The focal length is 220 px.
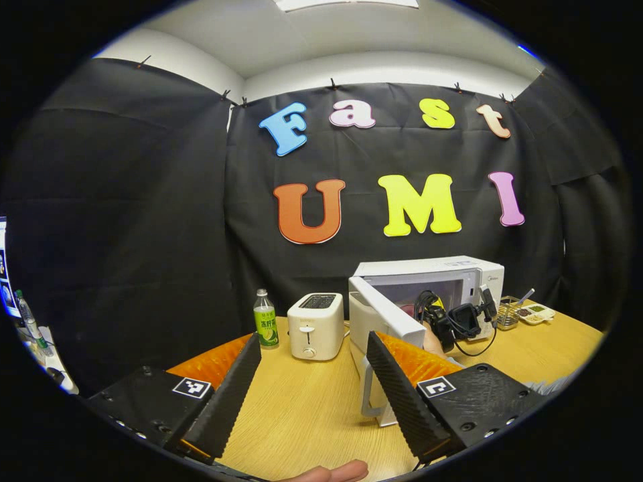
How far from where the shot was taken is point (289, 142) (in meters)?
0.921

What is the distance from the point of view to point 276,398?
1.006ft

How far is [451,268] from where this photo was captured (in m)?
0.459

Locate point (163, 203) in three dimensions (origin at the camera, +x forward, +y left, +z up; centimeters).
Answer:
(62.6, 58.6, 15.9)

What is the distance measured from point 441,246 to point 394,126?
0.661m

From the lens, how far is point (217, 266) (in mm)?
811

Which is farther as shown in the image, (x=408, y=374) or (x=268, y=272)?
(x=268, y=272)

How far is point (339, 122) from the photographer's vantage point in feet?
2.937

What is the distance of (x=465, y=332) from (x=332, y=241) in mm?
625

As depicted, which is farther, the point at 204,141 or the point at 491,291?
the point at 204,141

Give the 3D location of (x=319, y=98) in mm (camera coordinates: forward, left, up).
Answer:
(914, 6, 869)

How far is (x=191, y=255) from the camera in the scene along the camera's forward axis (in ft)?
2.360

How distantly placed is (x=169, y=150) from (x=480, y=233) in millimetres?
1341

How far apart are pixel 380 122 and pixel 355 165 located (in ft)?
1.027

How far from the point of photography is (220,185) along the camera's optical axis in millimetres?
858

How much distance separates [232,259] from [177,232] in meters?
0.288

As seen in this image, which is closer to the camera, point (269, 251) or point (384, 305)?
point (384, 305)

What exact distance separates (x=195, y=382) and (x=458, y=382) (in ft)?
0.388

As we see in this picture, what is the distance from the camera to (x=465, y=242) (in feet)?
2.415

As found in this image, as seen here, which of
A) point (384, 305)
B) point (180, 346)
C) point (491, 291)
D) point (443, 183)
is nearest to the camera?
point (384, 305)

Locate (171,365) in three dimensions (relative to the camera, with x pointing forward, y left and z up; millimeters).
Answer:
(533, 578, -541)

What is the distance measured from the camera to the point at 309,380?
377 millimetres

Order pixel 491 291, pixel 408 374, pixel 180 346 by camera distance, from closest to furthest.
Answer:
pixel 408 374 < pixel 491 291 < pixel 180 346
